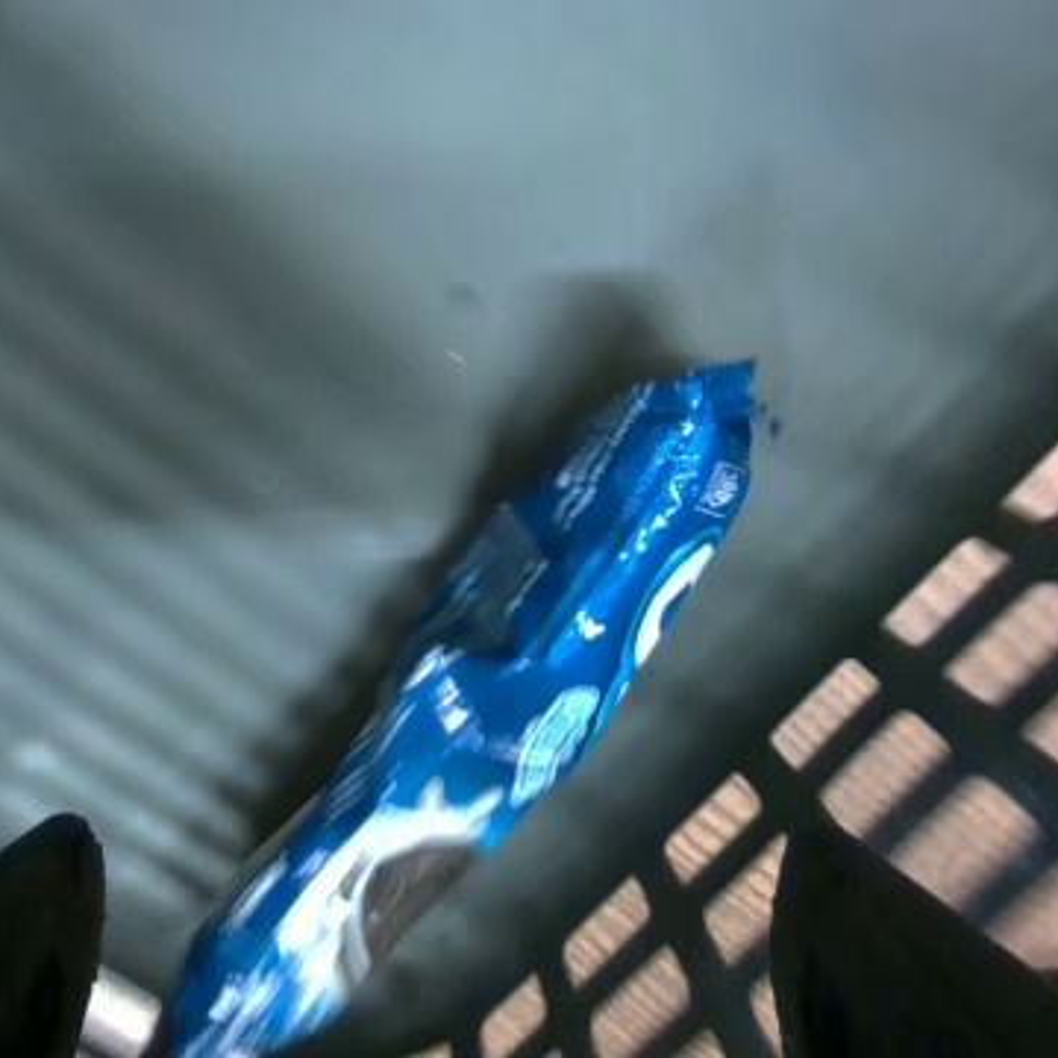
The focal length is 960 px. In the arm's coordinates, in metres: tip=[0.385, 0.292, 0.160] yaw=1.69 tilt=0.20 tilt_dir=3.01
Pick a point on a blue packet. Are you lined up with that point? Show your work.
Blue packet: pixel (548, 615)
Where the gripper would land: (391, 528)
Gap right in the picture ≈ 0.028 m
Gap up in the picture ≈ -0.003 m
Picture right, in the arm's axes = (cos(yaw), sin(yaw)) = (cos(1.69), sin(1.69)) = (-0.119, 0.993)
Picture up, in the arm's axes = (-sin(yaw), cos(yaw)) = (-0.993, -0.119)
Move = gap right * picture right + gap up * picture up = 0.028 * (-0.119, 0.993) + (-0.003) * (-0.993, -0.119) = (0.000, 0.028) m
Goal = tip + move = (0.385, 0.292) + (0.000, 0.028) = (0.385, 0.320) m
Length of the move = sqrt(0.000^2 + 0.028^2) = 0.028 m
Lined up (within 0.02 m)? 0.028 >= 0.02, so no
